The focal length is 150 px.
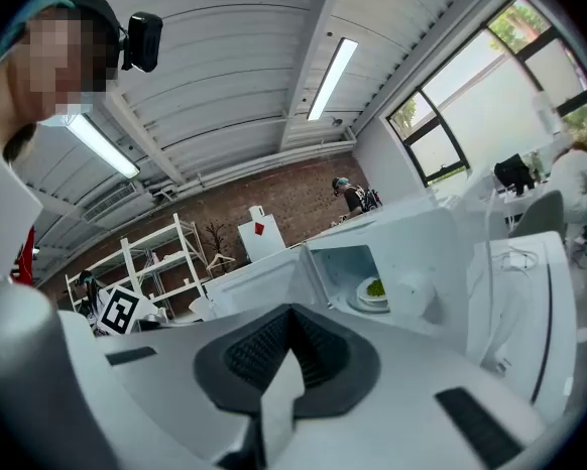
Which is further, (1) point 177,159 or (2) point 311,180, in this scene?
(2) point 311,180

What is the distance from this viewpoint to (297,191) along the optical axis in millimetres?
2808

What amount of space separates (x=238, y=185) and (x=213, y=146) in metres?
0.813

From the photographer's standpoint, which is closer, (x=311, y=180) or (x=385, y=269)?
(x=385, y=269)

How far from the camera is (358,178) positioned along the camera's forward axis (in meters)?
3.099

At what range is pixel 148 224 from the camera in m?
2.122

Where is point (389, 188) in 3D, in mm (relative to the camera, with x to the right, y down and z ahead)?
(2003, -956, 2764)

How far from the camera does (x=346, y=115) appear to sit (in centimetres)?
236.8

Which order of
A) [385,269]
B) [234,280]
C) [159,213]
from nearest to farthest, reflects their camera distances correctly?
[385,269], [234,280], [159,213]

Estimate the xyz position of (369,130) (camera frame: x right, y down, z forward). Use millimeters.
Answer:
(1570, -2110, 2521)

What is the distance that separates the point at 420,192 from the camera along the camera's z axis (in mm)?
2218

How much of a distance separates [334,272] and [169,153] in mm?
2554

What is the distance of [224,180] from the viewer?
2363mm

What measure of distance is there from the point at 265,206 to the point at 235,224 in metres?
0.627

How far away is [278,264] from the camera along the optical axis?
0.441m

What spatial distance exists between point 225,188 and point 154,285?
7.156 feet

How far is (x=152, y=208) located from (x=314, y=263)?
10.297 feet

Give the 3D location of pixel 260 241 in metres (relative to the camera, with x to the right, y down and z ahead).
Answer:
(-0.439, 0.089, 1.994)

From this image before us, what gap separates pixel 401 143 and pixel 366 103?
1011mm

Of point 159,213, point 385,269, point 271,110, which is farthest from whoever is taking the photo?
point 159,213

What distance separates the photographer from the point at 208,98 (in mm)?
1164

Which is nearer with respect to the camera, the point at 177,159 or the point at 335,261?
the point at 335,261

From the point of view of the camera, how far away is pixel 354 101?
202.1 cm
